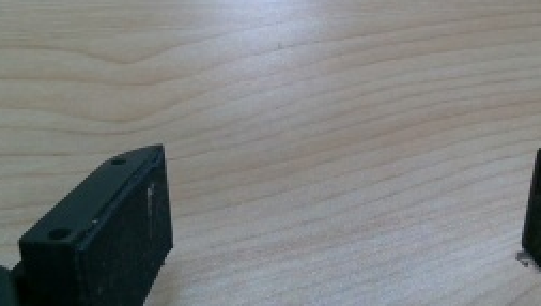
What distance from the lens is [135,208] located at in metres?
0.08

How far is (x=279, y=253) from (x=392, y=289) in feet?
0.10

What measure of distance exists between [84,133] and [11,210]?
2.8 cm

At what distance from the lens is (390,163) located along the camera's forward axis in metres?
0.14

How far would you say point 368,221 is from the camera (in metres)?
0.13

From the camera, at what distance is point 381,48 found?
172 mm

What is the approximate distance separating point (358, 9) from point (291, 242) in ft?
0.35

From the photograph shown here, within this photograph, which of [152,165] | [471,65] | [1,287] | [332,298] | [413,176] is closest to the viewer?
[1,287]

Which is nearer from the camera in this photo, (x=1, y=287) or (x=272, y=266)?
(x=1, y=287)

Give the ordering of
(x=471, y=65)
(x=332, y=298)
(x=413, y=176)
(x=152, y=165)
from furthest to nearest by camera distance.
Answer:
(x=471, y=65) → (x=413, y=176) → (x=332, y=298) → (x=152, y=165)

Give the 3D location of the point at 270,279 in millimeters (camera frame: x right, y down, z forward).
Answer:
(0, 31, 114)

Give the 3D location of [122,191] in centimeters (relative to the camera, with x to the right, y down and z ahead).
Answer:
(-2.4, 0.6, 7.7)

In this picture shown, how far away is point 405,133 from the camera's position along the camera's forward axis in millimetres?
147

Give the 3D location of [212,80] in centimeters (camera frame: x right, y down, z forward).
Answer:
(-1.8, -2.3, 15.3)

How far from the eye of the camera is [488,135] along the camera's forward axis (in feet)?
0.49

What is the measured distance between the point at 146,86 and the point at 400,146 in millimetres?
82

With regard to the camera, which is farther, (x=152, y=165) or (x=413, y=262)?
(x=413, y=262)

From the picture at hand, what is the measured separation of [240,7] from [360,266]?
109 mm

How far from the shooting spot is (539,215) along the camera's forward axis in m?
0.09

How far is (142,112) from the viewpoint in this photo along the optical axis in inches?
5.57

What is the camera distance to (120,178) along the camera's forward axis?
0.261ft

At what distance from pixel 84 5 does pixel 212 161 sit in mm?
81

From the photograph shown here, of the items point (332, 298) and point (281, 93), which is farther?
point (281, 93)
